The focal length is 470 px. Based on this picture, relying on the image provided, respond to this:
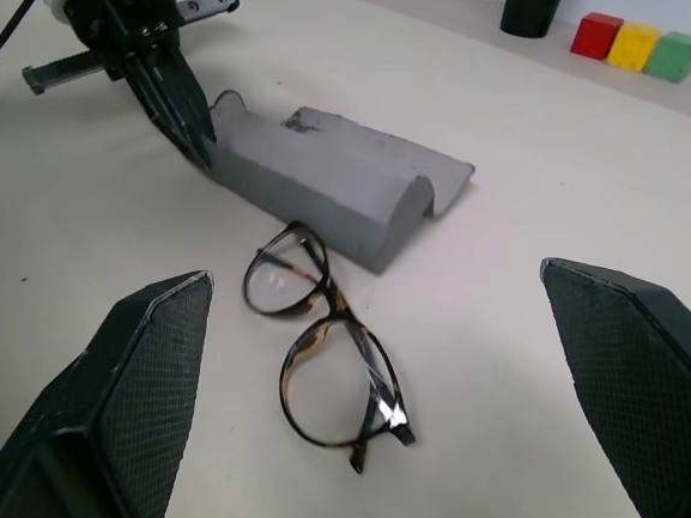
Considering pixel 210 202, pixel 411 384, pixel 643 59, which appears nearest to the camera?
pixel 411 384

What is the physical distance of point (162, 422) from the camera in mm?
72

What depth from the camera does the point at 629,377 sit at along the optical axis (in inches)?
2.92

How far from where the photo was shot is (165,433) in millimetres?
73

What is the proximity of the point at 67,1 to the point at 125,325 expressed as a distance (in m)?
0.276

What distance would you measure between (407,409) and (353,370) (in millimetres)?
28

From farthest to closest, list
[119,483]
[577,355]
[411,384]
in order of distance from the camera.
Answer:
[411,384] > [577,355] > [119,483]

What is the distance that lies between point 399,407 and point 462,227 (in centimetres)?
13.1

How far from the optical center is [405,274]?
0.835 feet

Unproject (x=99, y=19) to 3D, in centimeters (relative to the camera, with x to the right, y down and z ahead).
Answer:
(-13.8, -13.5, 25.9)

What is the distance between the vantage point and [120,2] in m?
0.252

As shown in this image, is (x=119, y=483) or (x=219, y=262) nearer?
(x=119, y=483)

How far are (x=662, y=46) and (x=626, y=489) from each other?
59.1 centimetres

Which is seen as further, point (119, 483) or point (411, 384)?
point (411, 384)

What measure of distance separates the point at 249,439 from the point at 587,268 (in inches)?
5.51

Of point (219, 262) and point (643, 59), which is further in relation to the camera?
point (643, 59)

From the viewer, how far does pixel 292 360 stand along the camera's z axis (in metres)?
0.207

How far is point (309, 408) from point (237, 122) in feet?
0.656

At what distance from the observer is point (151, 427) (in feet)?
0.225

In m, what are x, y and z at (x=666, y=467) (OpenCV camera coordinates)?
(0.044, 0.029, 0.066)

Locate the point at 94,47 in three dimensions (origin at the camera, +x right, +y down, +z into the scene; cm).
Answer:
(-15.6, -13.2, 28.7)

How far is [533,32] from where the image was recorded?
1.949 ft

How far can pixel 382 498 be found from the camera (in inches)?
6.60
